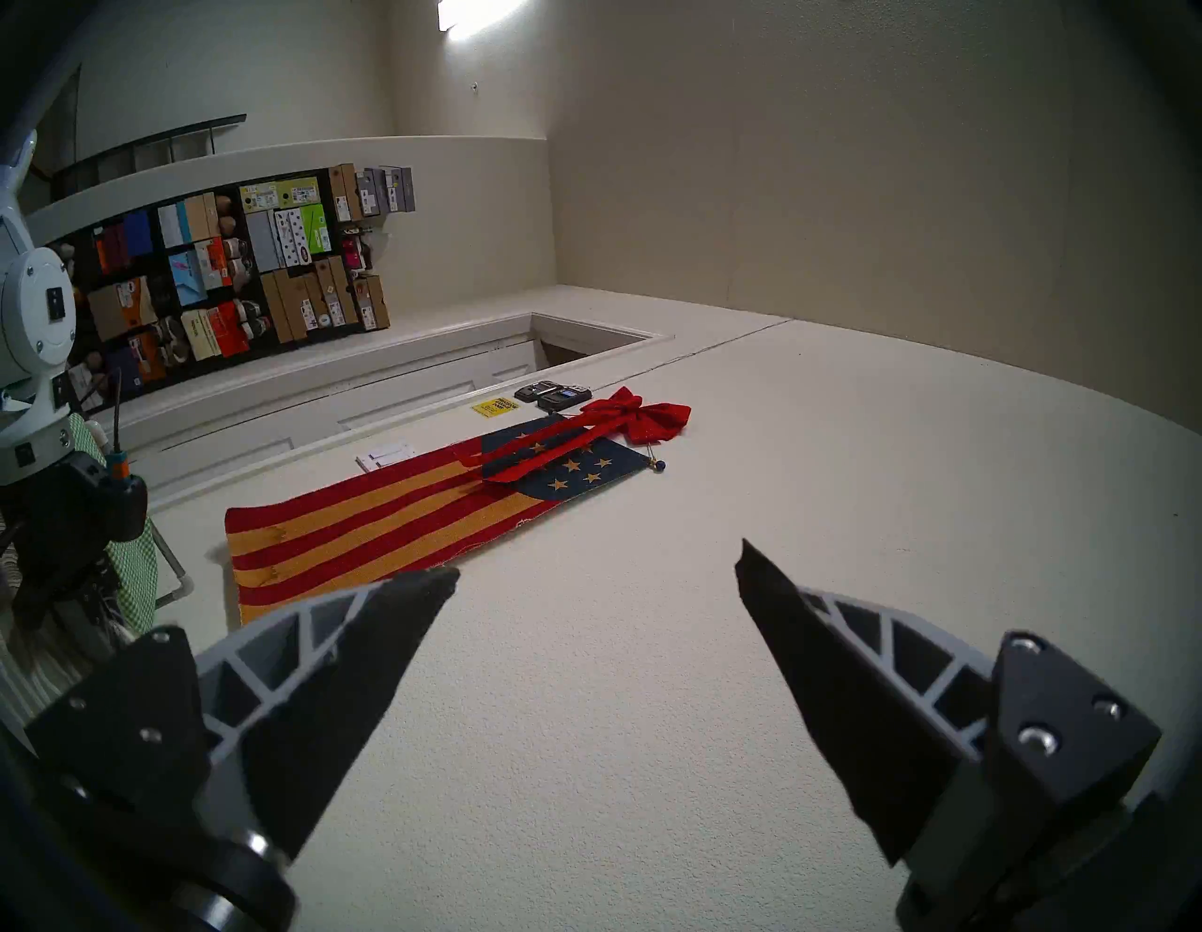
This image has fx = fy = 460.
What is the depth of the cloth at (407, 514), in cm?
81.4
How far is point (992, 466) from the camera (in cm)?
81.9
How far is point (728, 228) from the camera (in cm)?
200.1
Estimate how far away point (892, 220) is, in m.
1.484
